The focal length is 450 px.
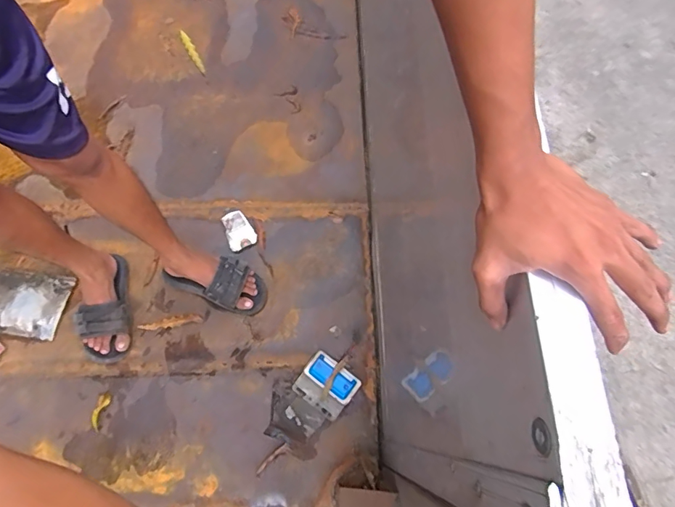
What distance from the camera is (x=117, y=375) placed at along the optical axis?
1.01 meters

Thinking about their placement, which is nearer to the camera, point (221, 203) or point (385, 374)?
point (385, 374)

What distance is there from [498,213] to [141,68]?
1.32 m

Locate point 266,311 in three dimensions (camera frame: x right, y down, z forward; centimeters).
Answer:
(-17.1, 14.1, 107.7)

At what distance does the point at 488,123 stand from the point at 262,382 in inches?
34.28

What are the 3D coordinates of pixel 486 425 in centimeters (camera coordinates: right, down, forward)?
(13.3, 15.3, 39.9)

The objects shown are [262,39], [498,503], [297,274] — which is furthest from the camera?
[262,39]

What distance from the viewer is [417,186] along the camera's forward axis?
1.18m

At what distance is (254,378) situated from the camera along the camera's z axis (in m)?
1.02

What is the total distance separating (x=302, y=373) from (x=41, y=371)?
58.6cm

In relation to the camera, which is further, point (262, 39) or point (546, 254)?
point (262, 39)

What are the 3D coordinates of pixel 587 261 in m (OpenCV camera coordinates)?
(0.165, 0.005, 0.294)

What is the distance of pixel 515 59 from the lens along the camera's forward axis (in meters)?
0.25

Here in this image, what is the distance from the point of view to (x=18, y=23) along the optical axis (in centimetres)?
50.7

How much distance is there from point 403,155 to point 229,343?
66.4 centimetres

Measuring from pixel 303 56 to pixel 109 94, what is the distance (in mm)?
565

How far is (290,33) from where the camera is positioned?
136.0cm

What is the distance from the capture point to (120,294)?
1048 millimetres

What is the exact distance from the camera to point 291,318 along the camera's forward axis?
1.07 metres

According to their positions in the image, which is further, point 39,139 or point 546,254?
point 39,139

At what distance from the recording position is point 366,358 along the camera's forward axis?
1.04 metres

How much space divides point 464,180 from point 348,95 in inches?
16.33

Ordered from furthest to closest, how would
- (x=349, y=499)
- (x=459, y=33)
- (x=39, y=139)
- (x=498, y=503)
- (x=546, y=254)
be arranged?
(x=349, y=499), (x=39, y=139), (x=498, y=503), (x=546, y=254), (x=459, y=33)
